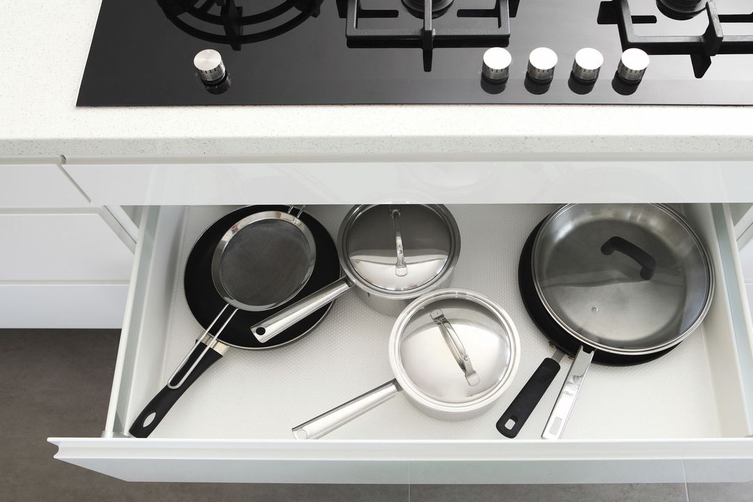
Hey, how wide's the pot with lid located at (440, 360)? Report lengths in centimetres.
I'd estimate 15 cm.
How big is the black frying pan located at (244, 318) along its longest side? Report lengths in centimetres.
I'd say 35 cm.
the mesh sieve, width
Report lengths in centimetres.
Close to 13 cm.
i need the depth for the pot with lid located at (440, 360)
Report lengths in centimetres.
That's 112 cm.
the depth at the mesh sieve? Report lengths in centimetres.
Depth: 117 cm.
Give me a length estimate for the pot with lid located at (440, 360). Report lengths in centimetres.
Approximately 29 cm.
